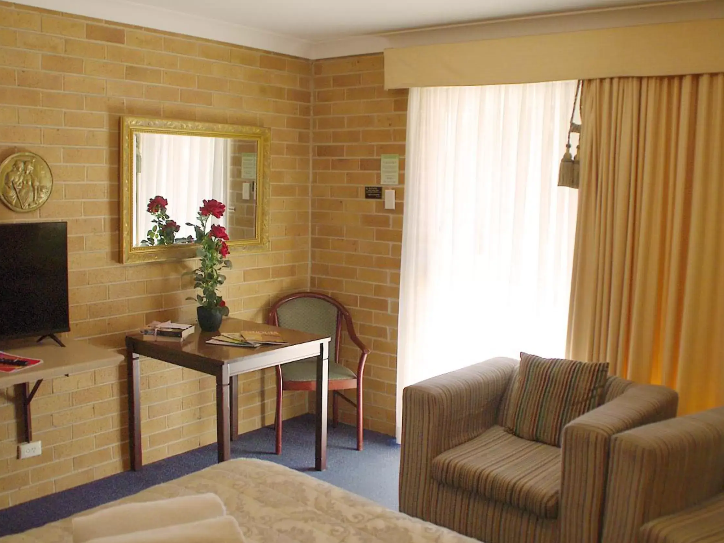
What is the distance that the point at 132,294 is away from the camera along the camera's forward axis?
400 centimetres

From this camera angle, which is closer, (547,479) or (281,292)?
(547,479)

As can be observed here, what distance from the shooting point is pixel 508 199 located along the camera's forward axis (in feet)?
13.4

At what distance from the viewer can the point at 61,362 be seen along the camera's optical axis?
3.18 meters

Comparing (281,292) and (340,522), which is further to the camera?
(281,292)

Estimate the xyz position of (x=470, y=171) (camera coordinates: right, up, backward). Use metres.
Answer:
(0.62, 0.57, -4.23)

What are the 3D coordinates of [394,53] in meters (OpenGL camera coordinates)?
(0.19, 1.29, -4.37)

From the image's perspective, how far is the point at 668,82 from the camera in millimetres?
3470

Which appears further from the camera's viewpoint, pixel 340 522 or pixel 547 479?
pixel 547 479

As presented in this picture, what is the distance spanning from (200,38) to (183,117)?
465 mm

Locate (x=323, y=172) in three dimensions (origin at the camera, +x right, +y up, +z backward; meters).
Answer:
(-0.26, 0.66, -4.95)

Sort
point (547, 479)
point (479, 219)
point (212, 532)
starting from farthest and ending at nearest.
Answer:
point (479, 219) > point (547, 479) > point (212, 532)

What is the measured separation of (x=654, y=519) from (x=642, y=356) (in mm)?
1155

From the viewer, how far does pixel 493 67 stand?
157 inches

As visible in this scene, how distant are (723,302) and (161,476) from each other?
297 centimetres

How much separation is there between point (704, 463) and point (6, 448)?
3079mm

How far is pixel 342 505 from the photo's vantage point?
7.39ft

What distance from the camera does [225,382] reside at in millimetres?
3469

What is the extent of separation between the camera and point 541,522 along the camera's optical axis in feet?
9.49

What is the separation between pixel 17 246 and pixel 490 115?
2520mm

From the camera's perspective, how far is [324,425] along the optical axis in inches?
162

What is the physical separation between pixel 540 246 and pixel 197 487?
7.66 feet

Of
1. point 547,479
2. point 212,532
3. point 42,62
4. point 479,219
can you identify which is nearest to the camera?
point 212,532
